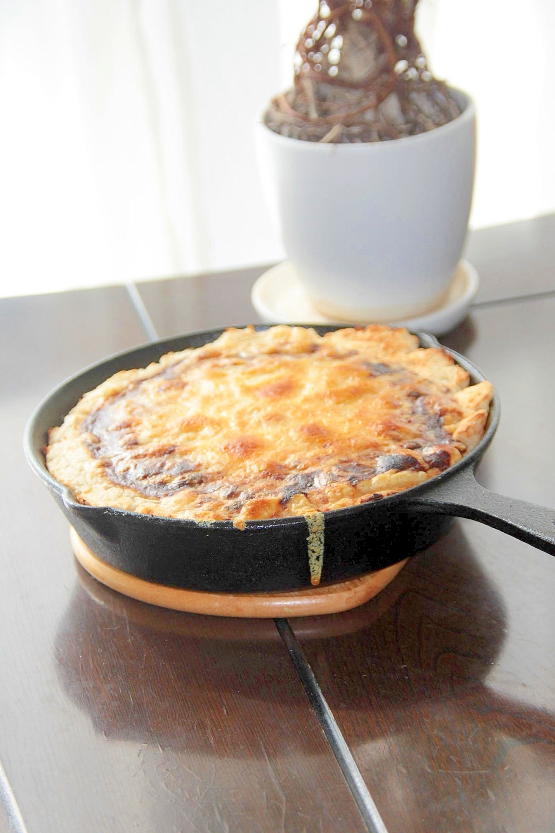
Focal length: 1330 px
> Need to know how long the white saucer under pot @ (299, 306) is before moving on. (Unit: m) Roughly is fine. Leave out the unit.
0.13
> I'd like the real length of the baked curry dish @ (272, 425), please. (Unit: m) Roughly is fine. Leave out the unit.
0.20
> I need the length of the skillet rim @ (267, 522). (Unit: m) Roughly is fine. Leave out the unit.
0.20
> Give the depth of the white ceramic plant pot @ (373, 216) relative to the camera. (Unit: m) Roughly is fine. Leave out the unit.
0.73
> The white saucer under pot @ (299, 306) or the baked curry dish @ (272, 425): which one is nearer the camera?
baked curry dish
